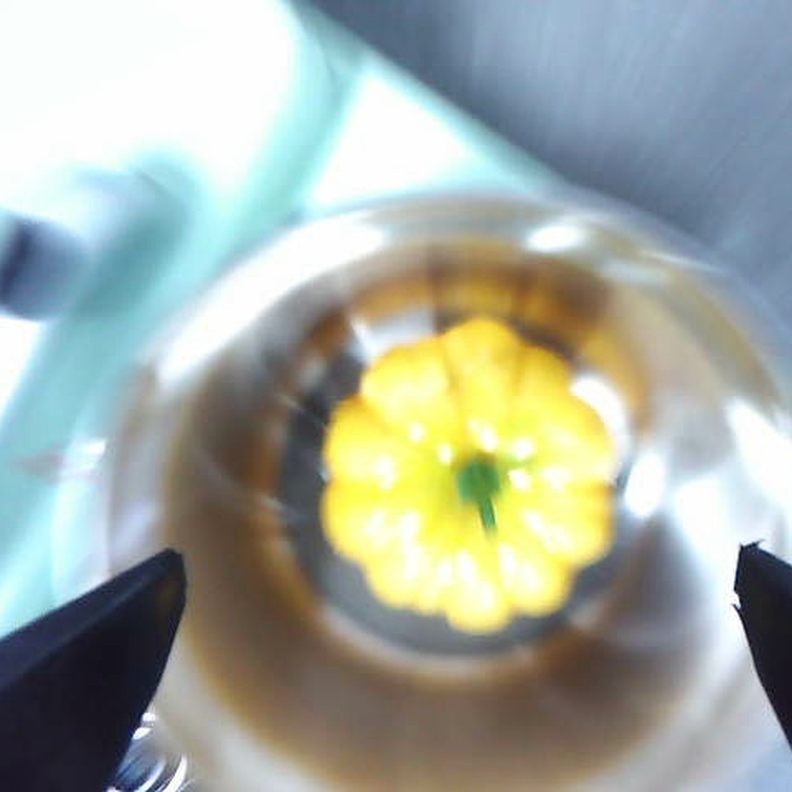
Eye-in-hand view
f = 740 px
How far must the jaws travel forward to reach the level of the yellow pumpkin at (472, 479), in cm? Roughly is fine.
6
